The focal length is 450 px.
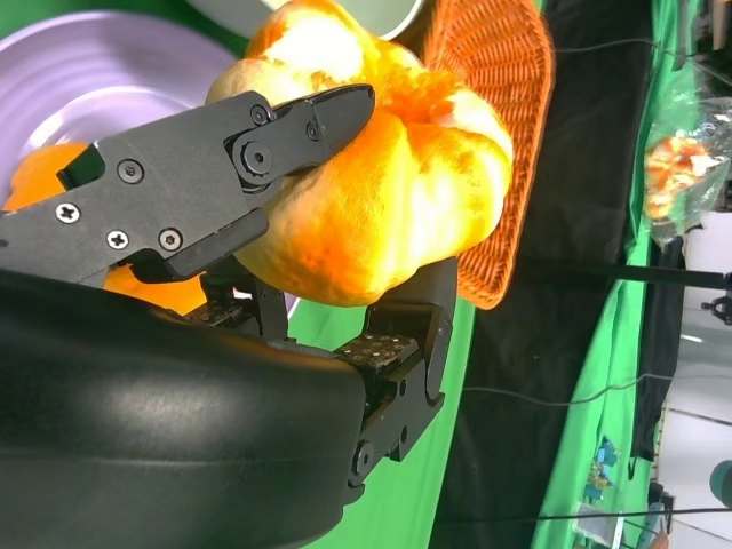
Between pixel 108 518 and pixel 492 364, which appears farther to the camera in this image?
pixel 492 364

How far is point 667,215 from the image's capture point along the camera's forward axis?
0.840 meters

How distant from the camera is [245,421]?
0.245 feet

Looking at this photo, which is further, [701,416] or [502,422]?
[701,416]

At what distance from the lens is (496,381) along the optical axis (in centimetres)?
77.7

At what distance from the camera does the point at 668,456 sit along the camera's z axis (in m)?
1.425

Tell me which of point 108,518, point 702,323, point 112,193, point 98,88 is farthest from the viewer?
point 702,323

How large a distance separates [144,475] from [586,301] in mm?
799

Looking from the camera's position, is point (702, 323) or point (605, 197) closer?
point (605, 197)

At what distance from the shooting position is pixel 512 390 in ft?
2.490

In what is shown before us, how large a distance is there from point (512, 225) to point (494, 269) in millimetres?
47

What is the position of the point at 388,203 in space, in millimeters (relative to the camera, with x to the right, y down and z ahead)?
(5, -19, 124)

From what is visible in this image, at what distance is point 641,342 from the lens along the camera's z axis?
908mm

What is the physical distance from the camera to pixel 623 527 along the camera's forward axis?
2.212 feet

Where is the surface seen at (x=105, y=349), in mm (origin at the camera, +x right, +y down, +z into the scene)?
(-38, 11, 63)

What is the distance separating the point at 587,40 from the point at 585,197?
0.359m

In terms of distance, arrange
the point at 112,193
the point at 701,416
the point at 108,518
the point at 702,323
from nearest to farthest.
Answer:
the point at 108,518 < the point at 112,193 < the point at 702,323 < the point at 701,416

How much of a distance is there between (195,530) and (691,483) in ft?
5.819

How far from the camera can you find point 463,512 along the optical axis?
0.732m

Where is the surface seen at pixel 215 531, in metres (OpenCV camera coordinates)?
(-0.025, 0.042, 0.071)

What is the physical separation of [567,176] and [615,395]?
410mm

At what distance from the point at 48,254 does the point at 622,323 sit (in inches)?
33.89

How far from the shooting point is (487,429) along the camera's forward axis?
758 mm
